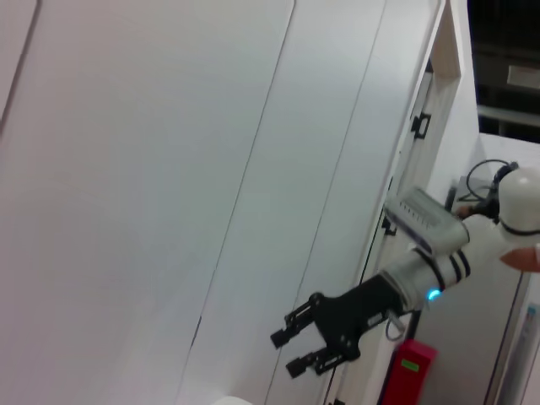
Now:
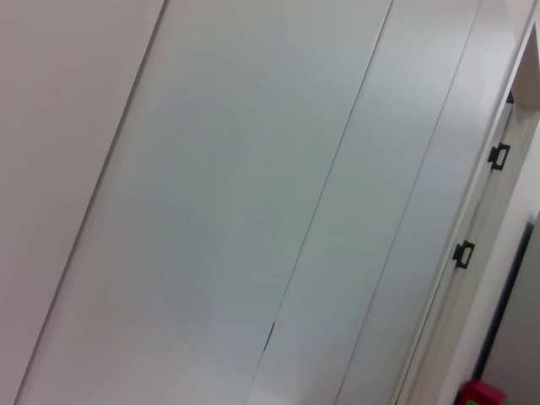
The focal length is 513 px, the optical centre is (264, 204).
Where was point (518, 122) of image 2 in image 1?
[438, 92]
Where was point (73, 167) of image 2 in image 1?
out of view
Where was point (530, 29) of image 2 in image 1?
[444, 2]
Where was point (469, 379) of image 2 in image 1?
[403, 340]
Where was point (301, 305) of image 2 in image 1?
[229, 292]
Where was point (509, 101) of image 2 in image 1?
[428, 71]
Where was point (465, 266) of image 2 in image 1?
[393, 233]
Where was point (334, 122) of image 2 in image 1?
[251, 102]
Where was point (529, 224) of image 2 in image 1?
[452, 188]
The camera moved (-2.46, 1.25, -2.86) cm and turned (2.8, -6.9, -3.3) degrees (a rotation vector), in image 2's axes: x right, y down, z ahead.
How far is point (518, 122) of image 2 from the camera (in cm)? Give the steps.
Match in image 1: (438, 92)
Lens distortion: small
Corrected for the turn = (438, 92) rotated by (-2.8, 6.9, 3.3) degrees = (514, 125)
Parallax in x = 514 - 518 = -4 px, too small to triangulate
Depth by eye ≈ 210.4 cm
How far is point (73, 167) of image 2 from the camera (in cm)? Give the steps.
Match in image 1: out of view, so can't triangulate
Depth by eye ≈ 40.0 cm
